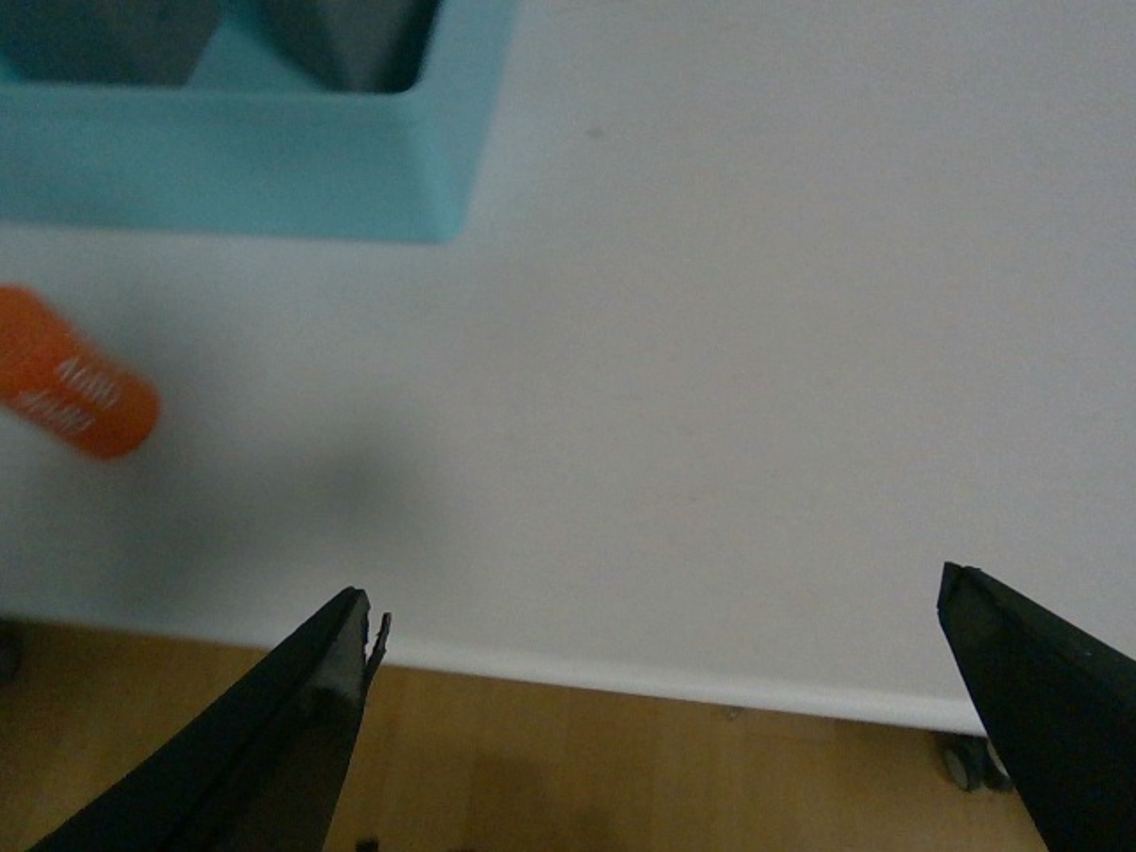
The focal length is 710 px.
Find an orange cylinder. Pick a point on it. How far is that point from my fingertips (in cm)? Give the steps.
Where the fingertips would meet: pixel (624, 593), depth ~ 10.0 cm
Orange cylinder: pixel (71, 400), depth ~ 31.1 cm
Ahead = object depth - fingertip depth = 31.1 - 10.0 = 21.1 cm
Right of the fingertips ~ -22.8 cm
Down from the fingertips ~ -3.8 cm
Straight-line distance = sqrt(ahead**2 + right**2 + down**2) = sqrt(21.1**2 + (-22.8)**2 + (-3.8)**2) = 31.3 cm
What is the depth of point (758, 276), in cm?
37.7
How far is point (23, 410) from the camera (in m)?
0.297
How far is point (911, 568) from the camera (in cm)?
30.5
